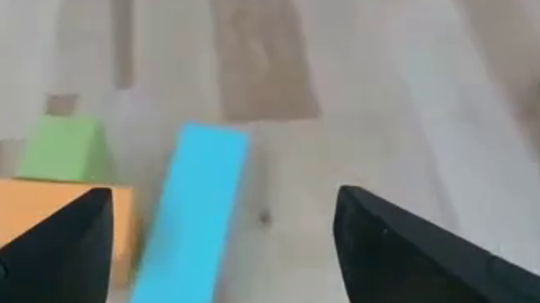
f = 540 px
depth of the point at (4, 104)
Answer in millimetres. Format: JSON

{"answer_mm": 253}

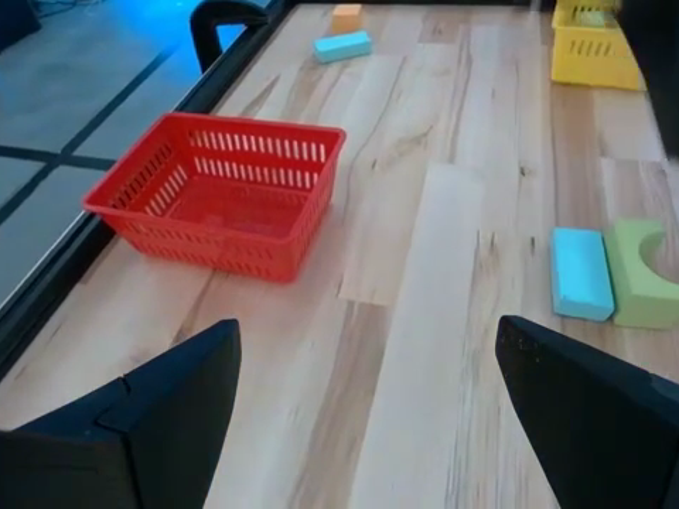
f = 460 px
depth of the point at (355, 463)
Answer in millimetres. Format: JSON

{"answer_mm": 230}

